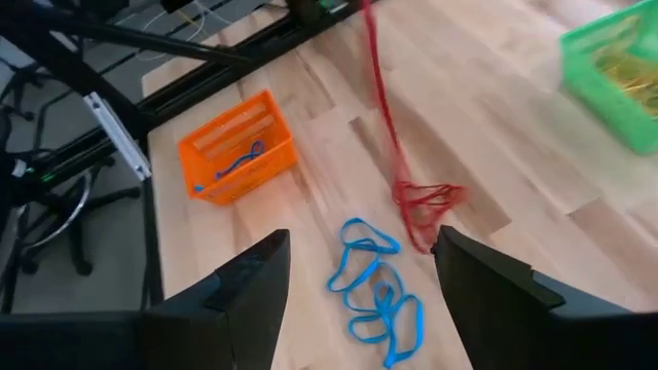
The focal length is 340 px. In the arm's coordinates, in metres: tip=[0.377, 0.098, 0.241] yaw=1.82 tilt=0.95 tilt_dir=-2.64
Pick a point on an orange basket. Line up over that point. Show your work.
Orange basket: pixel (236, 149)
Spot straight below the gripper: (437, 338)
Error right in the picture ≈ -0.247 m
Error up in the picture ≈ 0.268 m
Picture right, in the arm's axes = (cos(yaw), sin(yaw)) = (cos(1.82), sin(1.82)) = (-0.247, 0.969)
Picture up, in the arm's axes = (-sin(yaw), cos(yaw)) = (-0.969, -0.247)
Move = error right · picture right + error up · picture up = -0.247 · (-0.247, 0.969) + 0.268 · (-0.969, -0.247) = (-0.199, -0.306) m
New position = tip + move = (0.377, 0.098) + (-0.199, -0.306) = (0.178, -0.208) m
Length of the move = √((-0.199)² + (-0.306)²) = 0.365 m
Lined up to begin with (within 0.02 m)? 0.365 ≥ 0.02, so no
